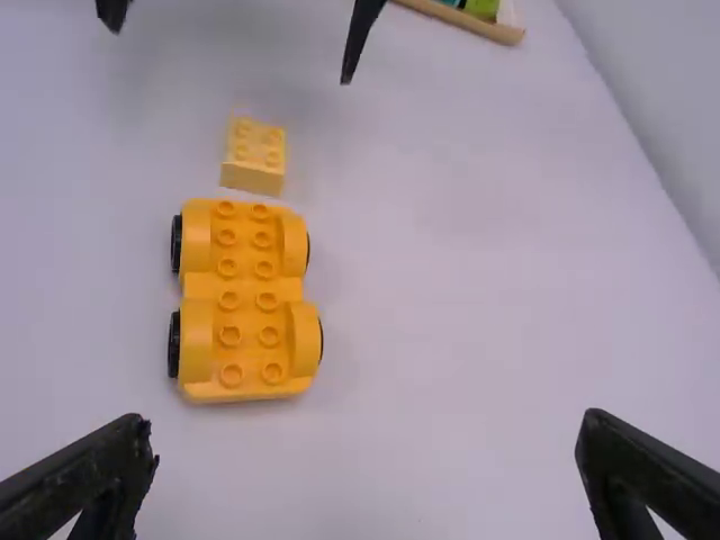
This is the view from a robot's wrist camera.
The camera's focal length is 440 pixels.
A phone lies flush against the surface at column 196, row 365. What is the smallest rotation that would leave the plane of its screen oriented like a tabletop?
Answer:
43 degrees
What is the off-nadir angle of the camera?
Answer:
38 degrees
